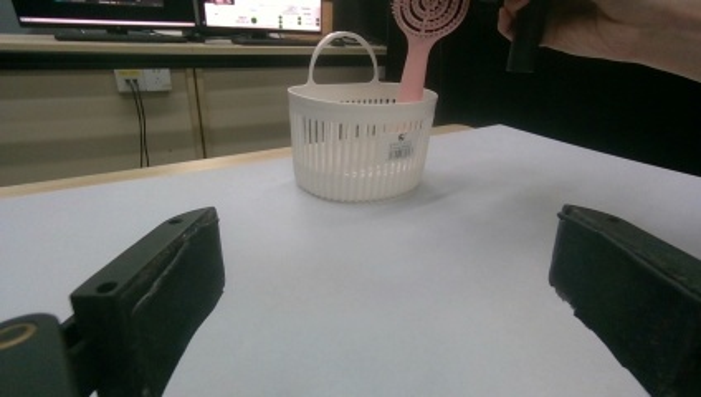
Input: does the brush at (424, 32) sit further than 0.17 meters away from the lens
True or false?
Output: true
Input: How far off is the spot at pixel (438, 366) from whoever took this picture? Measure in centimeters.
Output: 19.3 centimeters
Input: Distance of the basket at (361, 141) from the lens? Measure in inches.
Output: 12.9 inches
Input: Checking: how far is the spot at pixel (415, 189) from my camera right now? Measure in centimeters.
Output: 40.0 centimeters
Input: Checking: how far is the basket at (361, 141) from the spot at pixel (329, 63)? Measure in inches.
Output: 49.9 inches
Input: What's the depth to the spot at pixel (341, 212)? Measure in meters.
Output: 0.344 meters
